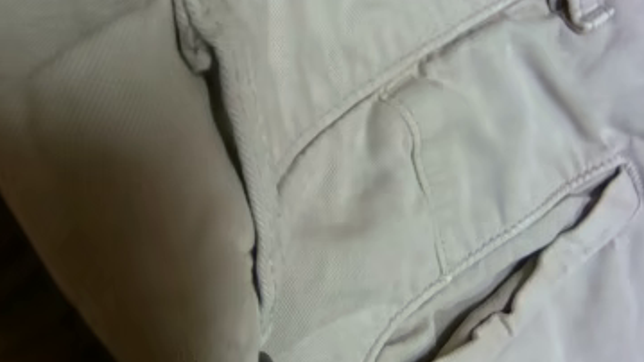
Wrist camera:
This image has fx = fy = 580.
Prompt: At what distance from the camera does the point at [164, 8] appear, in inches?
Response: It's roughly 4 in from the lens.

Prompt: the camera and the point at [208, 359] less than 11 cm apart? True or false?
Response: True

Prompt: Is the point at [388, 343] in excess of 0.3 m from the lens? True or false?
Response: False

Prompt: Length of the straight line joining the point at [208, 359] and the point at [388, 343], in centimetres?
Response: Around 7 cm, point to point.

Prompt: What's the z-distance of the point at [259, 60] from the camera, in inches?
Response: About 5 in from the camera.

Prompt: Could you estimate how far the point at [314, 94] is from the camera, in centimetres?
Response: Approximately 14 cm.

